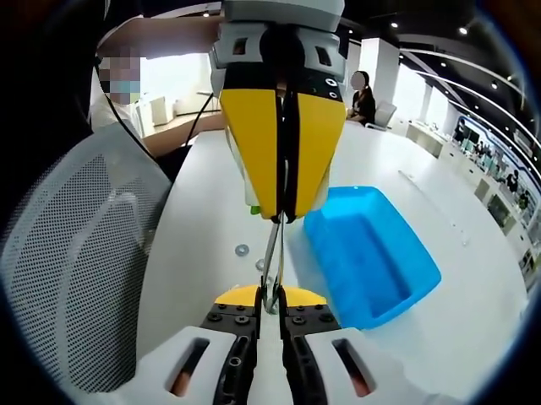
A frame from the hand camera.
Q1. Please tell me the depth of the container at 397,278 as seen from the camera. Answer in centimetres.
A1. 17.1 centimetres

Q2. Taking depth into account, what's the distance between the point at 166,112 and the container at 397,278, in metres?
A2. 4.308 metres

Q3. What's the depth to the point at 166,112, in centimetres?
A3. 299.1 centimetres

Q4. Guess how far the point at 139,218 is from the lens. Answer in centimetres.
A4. 21.3 centimetres

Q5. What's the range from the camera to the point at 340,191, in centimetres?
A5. 21.8 centimetres

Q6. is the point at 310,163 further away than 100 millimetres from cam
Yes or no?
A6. no

